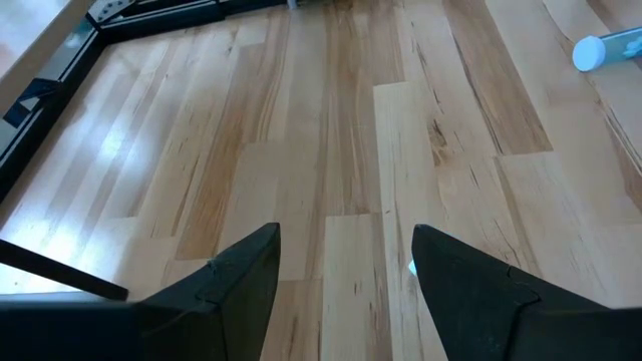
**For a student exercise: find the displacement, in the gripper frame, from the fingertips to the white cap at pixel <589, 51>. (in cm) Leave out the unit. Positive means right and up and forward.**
+21, +7, +19

